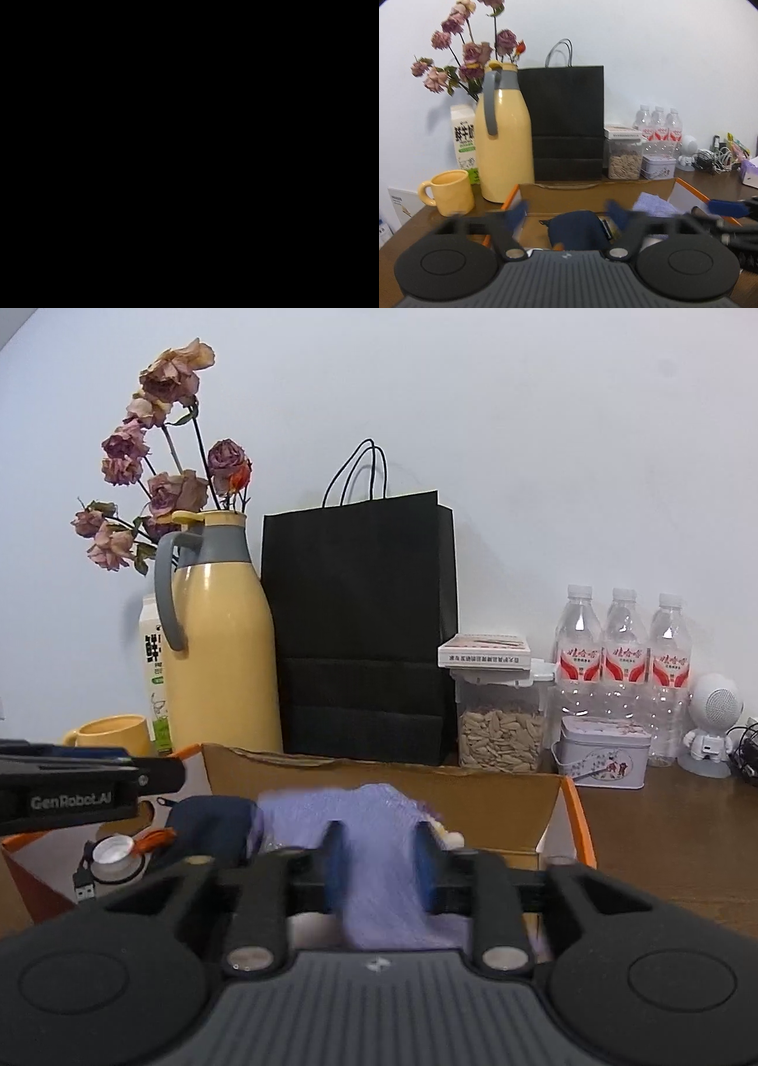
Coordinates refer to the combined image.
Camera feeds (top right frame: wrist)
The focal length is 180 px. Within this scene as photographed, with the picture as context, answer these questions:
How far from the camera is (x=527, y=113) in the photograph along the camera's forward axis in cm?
38.6

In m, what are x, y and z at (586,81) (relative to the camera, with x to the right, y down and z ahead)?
(0.050, -0.205, 0.442)

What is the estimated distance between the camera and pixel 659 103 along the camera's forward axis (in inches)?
22.17

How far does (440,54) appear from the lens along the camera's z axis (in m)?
0.493

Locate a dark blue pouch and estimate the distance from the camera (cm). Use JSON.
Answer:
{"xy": [575, 227], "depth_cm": 20.3}

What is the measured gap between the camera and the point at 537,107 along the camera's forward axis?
1.554 ft

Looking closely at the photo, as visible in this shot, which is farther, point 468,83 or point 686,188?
point 468,83

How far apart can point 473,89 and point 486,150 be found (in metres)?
0.234

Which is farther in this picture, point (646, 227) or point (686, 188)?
point (686, 188)

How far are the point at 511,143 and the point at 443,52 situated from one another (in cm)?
58.2

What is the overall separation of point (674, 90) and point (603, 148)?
38.9 cm

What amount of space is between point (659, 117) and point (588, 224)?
1.701 feet

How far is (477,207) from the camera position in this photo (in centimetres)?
34.9

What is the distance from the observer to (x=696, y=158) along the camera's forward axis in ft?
1.885

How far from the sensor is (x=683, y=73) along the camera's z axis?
1.719 feet

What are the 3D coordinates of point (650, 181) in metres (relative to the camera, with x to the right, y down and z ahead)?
(0.163, 0.045, 0.318)

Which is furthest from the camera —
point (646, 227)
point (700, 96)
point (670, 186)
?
point (700, 96)

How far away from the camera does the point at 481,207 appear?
353 millimetres
